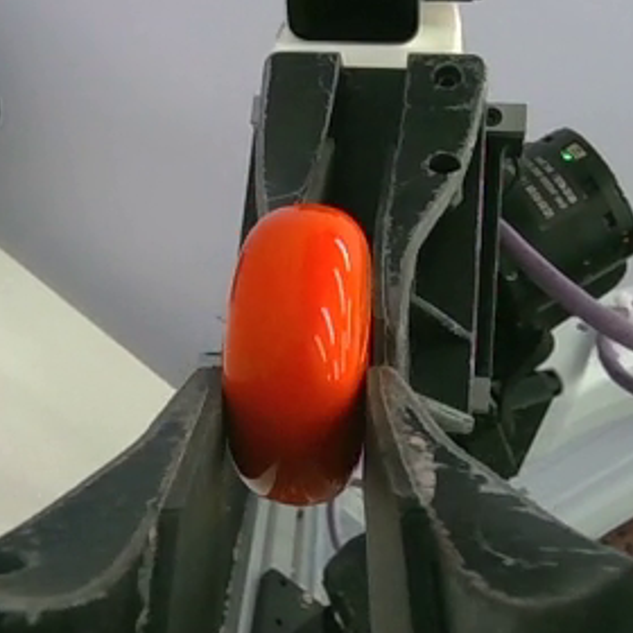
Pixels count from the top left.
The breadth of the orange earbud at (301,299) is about two centimetres.
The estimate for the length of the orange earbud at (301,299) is five centimetres.
